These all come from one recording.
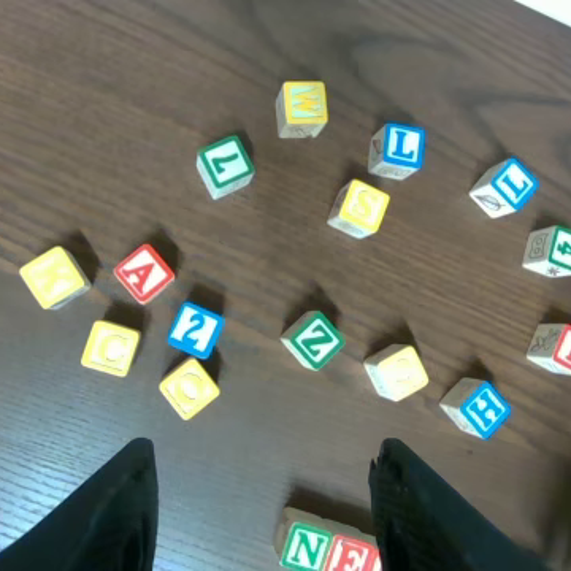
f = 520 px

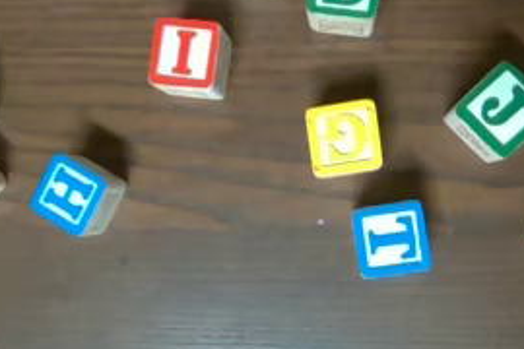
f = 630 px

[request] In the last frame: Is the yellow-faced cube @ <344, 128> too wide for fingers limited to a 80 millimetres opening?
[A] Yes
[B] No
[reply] B
